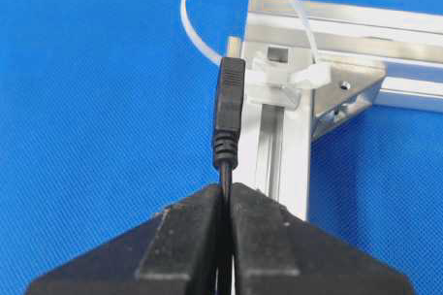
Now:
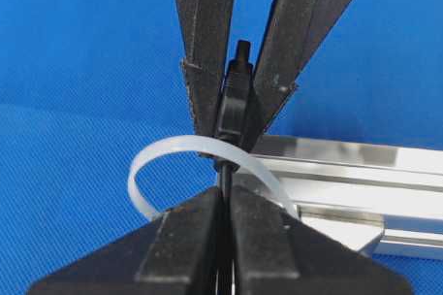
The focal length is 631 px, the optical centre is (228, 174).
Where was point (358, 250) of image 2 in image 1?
[362, 89]
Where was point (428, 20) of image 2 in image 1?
out of view
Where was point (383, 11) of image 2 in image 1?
out of view
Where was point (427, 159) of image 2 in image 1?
[423, 21]
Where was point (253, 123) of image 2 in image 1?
moved
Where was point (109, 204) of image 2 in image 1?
[152, 61]
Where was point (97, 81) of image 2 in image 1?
out of view
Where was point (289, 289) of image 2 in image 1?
on the gripper
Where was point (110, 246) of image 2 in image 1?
on the gripper
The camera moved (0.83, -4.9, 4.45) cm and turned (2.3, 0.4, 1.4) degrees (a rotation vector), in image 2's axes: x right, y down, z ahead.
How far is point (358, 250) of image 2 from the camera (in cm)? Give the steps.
Match in image 1: (362, 89)
Lens distortion: small
Without the rotation = (362, 89) rotated by (-2.3, -0.4, -1.4) degrees = (355, 112)
Disparity in y = 112 - 250 = -138 px
Pixels from centre = 112 - 174 = -62 px
Depth = (focal length * move down - pixels from centre * move ahead) / disparity = (631 * (-4.9) - (-62) * 4.45) / (-138) = (-3091.9 - (-275.9)) / (-138) = -2816 / (-138) = 20.4 cm
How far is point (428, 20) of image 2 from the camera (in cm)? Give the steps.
Match in image 1: out of view, so can't triangulate
Depth: about 30.7 cm
